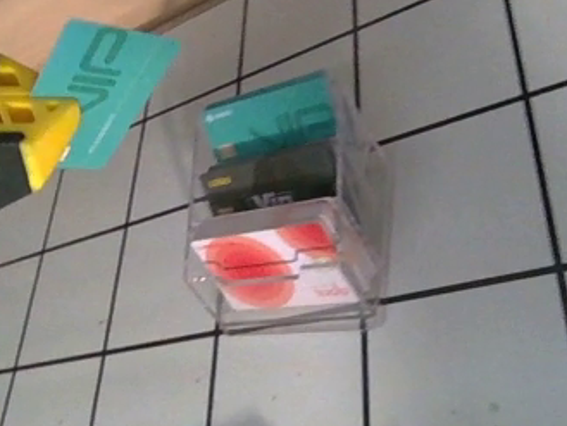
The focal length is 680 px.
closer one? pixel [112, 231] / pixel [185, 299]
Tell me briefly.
That's pixel [185, 299].
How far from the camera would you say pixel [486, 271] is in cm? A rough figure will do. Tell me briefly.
Roughly 34 cm.
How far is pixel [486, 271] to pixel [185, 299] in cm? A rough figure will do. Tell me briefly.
The distance is about 20 cm.
